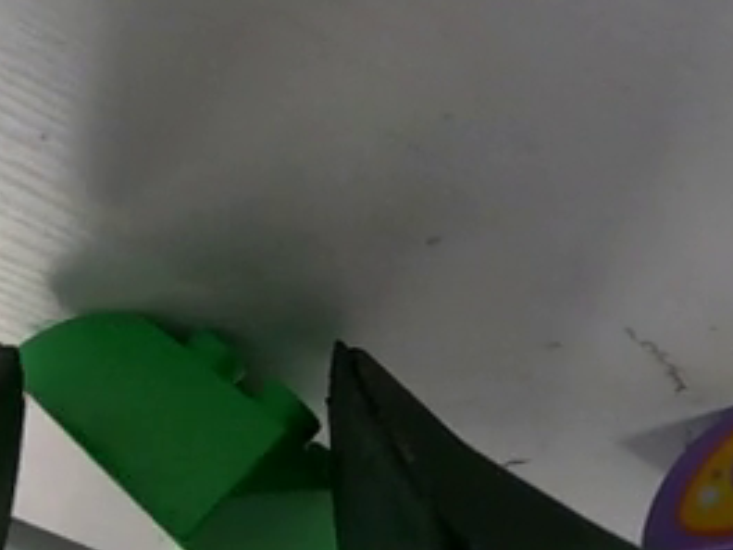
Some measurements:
camera to the spot at pixel column 689, row 315 distance pls
Answer: ~13.4 cm.
camera to the spot at pixel column 98, row 395 distance pls
Answer: ~14.5 cm.
camera to the spot at pixel column 537, row 370 distance pls
Answer: ~14.9 cm.
camera to the spot at pixel column 673, row 298 distance pls
Answer: ~13.2 cm.
